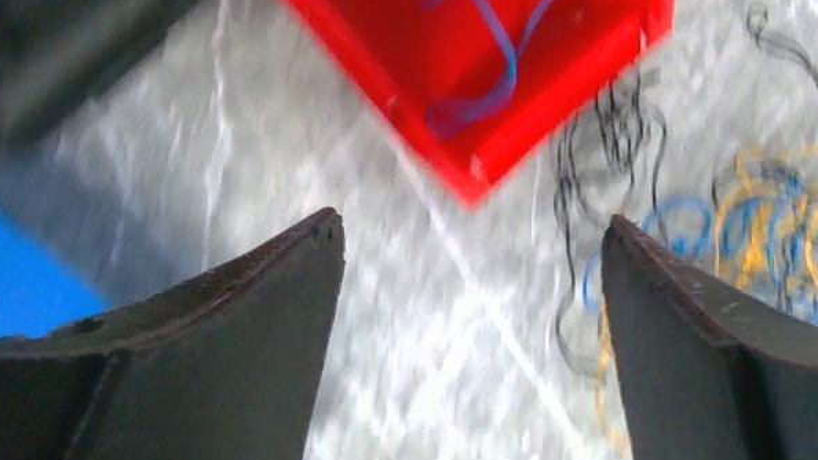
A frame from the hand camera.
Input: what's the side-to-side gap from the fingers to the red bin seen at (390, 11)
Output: Close to 4.2 centimetres to the left.
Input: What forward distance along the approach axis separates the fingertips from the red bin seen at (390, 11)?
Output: 13.3 centimetres along the approach axis.
